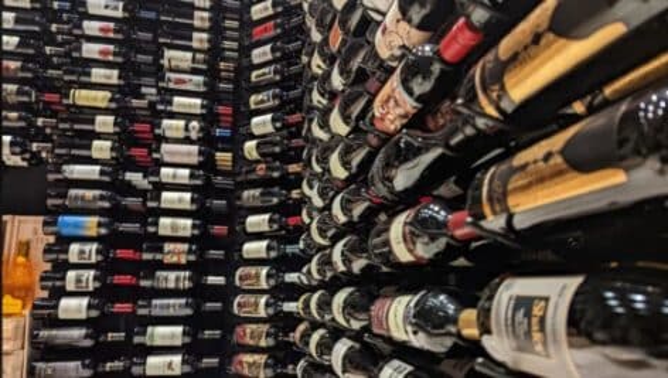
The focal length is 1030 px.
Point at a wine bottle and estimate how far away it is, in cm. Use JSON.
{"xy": [77, 307], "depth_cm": 297.4}
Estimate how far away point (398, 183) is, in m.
1.947
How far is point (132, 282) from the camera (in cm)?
306.6
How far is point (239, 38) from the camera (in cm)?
337.1
